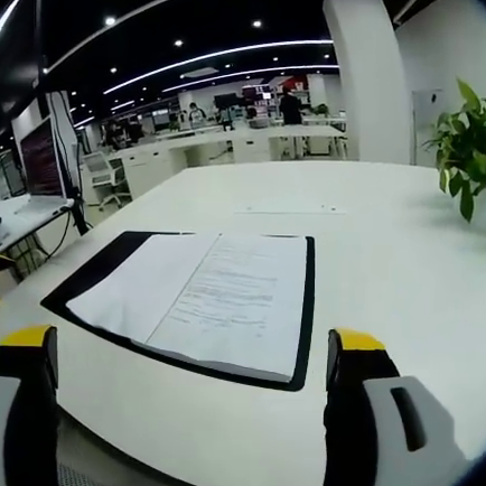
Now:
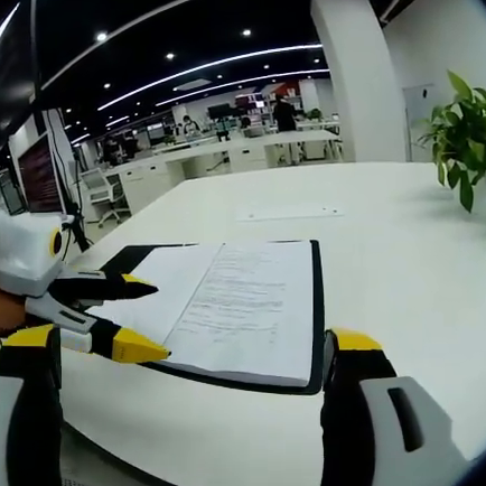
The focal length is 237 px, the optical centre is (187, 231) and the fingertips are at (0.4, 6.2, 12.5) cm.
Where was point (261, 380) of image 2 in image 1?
[246, 372]
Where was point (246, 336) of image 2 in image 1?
[236, 328]
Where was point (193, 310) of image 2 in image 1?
[185, 299]
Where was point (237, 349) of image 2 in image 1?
[226, 341]
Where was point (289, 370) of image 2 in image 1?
[274, 365]
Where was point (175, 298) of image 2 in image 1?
[168, 286]
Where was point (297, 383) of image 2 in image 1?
[281, 378]
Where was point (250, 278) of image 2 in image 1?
[243, 270]
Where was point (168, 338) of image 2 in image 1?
[159, 325]
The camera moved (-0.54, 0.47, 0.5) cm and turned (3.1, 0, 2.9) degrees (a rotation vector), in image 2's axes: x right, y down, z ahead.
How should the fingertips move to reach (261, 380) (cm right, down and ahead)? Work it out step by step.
Match in image 1: (246, 372)
Lens distortion: too large to triangulate
Depth ≈ 20.5 cm
Right of the camera ≈ 7.8 cm
Down from the camera ≈ 15.7 cm
From the fingertips = (right, down, depth) - fingertips = (7.8, 15.7, 20.5) - (0.4, 6.2, 12.5) = (7.4, 9.5, 8.0) cm
If I closed now, would that point be between the fingertips? no
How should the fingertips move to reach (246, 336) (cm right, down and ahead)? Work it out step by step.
Match in image 1: (236, 328)
Lens distortion: too large to triangulate
Depth ≈ 26.2 cm
Right of the camera ≈ 7.3 cm
Down from the camera ≈ 12.8 cm
From the fingertips = (right, down, depth) - fingertips = (7.3, 12.8, 26.2) - (0.4, 6.2, 12.5) = (6.9, 6.6, 13.7) cm
If I closed now, would that point be between the fingertips? no
